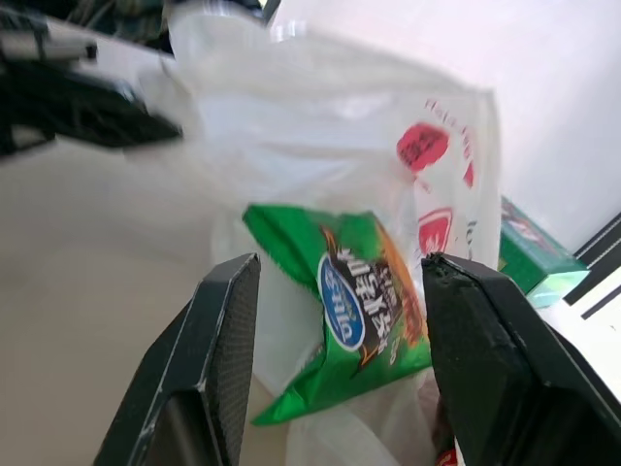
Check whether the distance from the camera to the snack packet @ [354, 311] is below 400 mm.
Yes.
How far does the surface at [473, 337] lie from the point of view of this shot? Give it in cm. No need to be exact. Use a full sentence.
The distance from the camera to the surface at [473, 337] is 7 cm.
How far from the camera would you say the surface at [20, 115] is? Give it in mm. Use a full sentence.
In camera coordinates, the surface at [20, 115] has a depth of 177 mm.
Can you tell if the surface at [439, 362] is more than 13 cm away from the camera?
No.
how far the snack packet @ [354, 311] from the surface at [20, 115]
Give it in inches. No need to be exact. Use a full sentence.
The 3D distance between the snack packet @ [354, 311] and the surface at [20, 115] comes to 7 in.
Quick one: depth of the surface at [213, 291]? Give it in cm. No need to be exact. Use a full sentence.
In this image, the depth of the surface at [213, 291] is roughly 7 cm.
